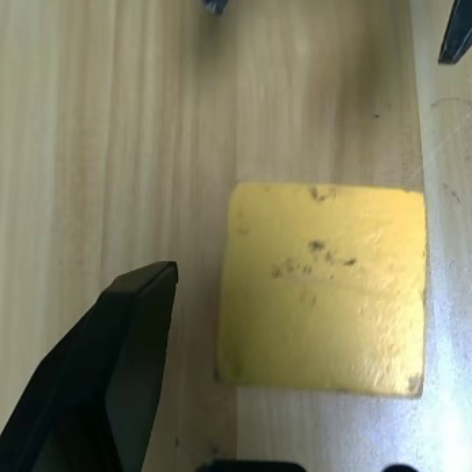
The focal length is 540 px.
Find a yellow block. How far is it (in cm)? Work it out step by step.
Location: (328, 287)
Edge pixels: (318, 389), (328, 184)
Size in pixels = sqrt((328 - 318)**2 + (389 - 184)**2) = 205 px
Physical size ~ 4.0 cm
Distance = focal length * physical size / size in pixels = 540 * 4.0 / 205 = 10.5 cm
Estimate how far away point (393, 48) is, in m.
0.247
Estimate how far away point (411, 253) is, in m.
0.106
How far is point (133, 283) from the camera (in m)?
0.105
